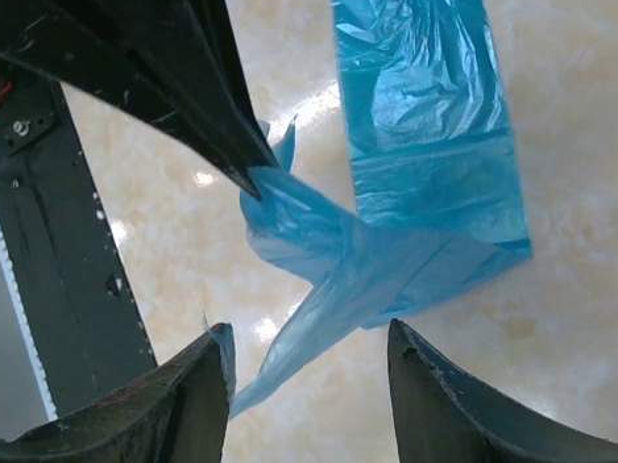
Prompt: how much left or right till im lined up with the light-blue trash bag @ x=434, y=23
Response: right 8.3 centimeters

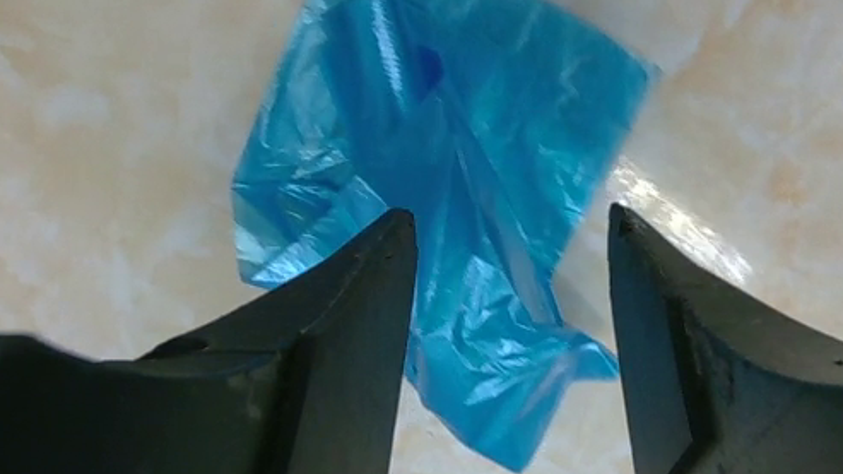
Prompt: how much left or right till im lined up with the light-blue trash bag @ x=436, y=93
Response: left 2.3 centimeters

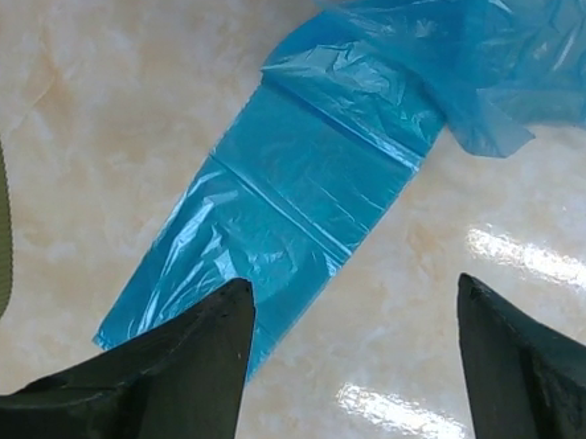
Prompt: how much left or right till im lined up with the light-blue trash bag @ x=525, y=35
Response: right 9.8 centimeters

